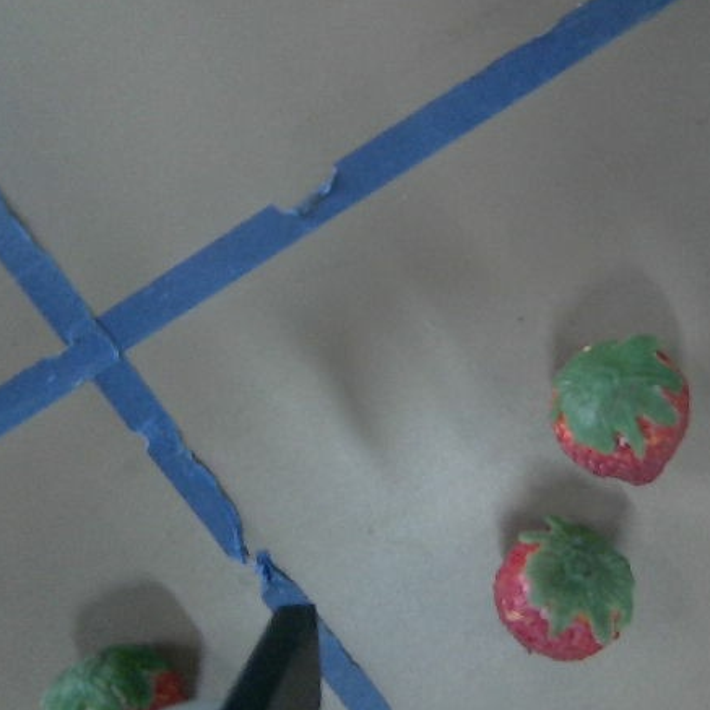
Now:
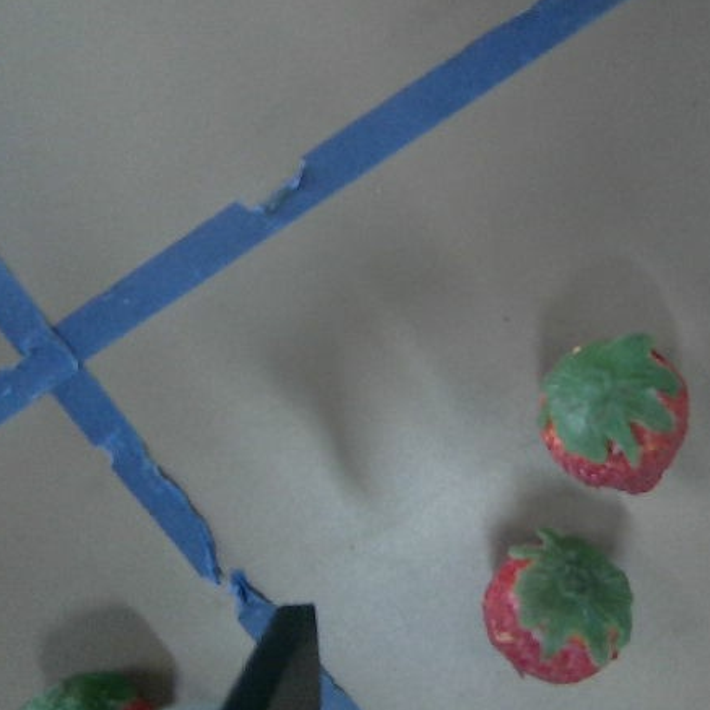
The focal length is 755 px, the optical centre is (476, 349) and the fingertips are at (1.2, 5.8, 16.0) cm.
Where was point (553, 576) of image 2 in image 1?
[561, 560]
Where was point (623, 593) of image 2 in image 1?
[625, 577]
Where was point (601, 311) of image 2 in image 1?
[611, 313]
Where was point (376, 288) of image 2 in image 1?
[400, 288]
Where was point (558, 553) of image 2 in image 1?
[565, 538]
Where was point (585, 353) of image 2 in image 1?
[595, 352]
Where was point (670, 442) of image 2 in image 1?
[672, 436]
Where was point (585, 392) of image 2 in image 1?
[595, 388]
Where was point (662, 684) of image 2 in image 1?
[659, 665]
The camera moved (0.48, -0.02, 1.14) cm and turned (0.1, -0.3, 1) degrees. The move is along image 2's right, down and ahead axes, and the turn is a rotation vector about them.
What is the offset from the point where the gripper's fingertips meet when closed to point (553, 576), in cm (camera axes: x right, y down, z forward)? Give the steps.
Same point in image 1: (561, 560)
Lens distortion: small
Corrected for the turn = (561, 560) rotated by (-0.1, 0.3, -1) degrees = (569, 560)
Disparity in x = 569 - 553 = 16 px
Pixels from centre = 569 - 476 = 93 px
Depth = (focal length * move right - pixels from centre * move ahead) / disparity = (755 * 0.48 - 93 * 1.14) / 16 = (362.4 - 106.02) / 16 = 256.38 / 16 = 16.0 cm
Right of the camera = (x - centre x) * depth / focal length = (553 - 476) * 16.0 / 755 = 1.6 cm
Down from the camera = (y - centre y) * depth / focal length = (576 - 349) * 16.0 / 755 = 4.8 cm
From the fingertips = (right, down, depth) - fingertips = (1.6, 4.8, 16.0) - (1.2, 5.8, 16.0) = (0.4, -1.0, 0.0) cm
Between the fingers? yes
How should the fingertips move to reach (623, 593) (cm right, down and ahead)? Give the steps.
Same point in image 1: (625, 577)
Lens distortion: small
Corrected for the turn = (625, 577) rotated by (-0.1, 0.3, -1) degrees = (633, 576)
Disparity in y = 576 - 593 = -17 px
Pixels from centre = 576 - 349 = 227 px
Depth = (focal length * move down - pixels from centre * move ahead) / disparity = (755 * (-0.02) - 227 * 1.14) / (-17) = (-15.1 - 258.78) / (-17) = -273.88 / (-17) = 16.1 cm
Right of the camera = (x - centre x) * depth / focal length = (623 - 476) * 16.1 / 755 = 3.1 cm
Down from the camera = (y - centre y) * depth / focal length = (593 - 349) * 16.1 / 755 = 5.2 cm
From the fingertips = (right, down, depth) - fingertips = (3.1, 5.2, 16.1) - (1.2, 5.8, 16.0) = (1.9, -0.6, 0.1) cm
Between the fingers? yes
